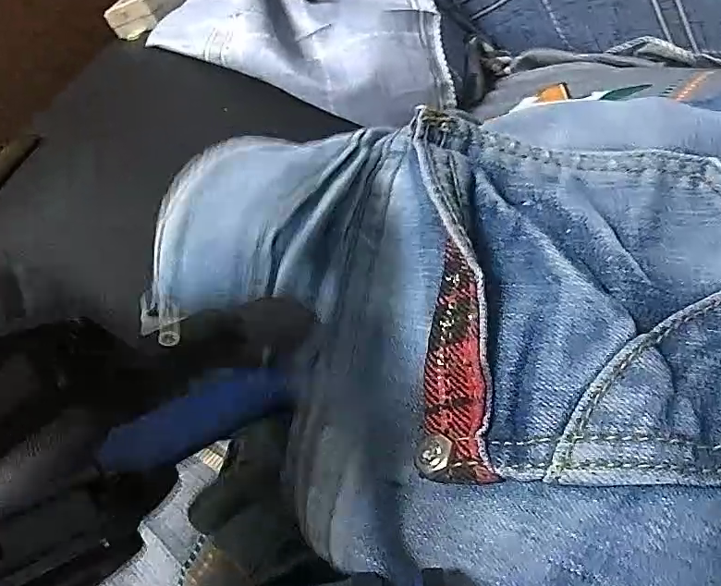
**Question:** Report the point-to-point distance between the surface at column 164, row 88 and the surface at column 585, row 59.
**Answer:** About 0.264 meters

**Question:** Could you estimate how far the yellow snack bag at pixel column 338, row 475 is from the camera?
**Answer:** The camera can't see the yellow snack bag from here.

**Question:** The surface at column 159, row 192 is how far from the camera?
**Answer:** About 0.300 meters

**Question:** Give a pixel on a pale blue cloth, and its distance along the optical axis in meters.
**Answer:** column 326, row 14, 0.331 meters

